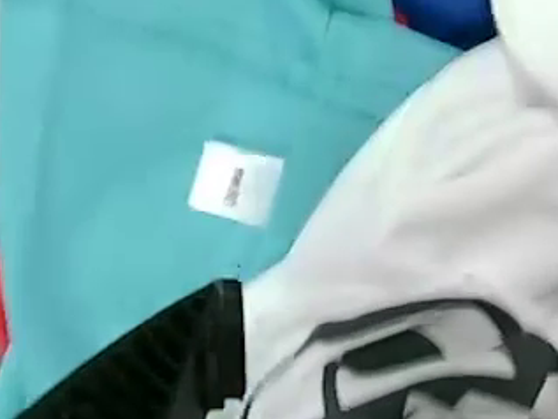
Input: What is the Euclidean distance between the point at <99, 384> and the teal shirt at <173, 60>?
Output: The estimated distance from the teal shirt at <173, 60> to the point at <99, 384> is 8.8 cm.
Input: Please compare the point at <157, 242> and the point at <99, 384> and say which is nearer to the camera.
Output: Measured from the camera, the closer of the point at <157, 242> and the point at <99, 384> is the point at <99, 384>.
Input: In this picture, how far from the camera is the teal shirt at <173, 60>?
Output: The camera is separated from the teal shirt at <173, 60> by 17.2 cm.
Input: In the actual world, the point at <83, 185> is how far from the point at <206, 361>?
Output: The direct distance between the point at <83, 185> and the point at <206, 361> works out to 7.3 cm.
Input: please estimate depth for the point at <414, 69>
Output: From where the picture was taken, the point at <414, 69> is about 16.7 cm away.
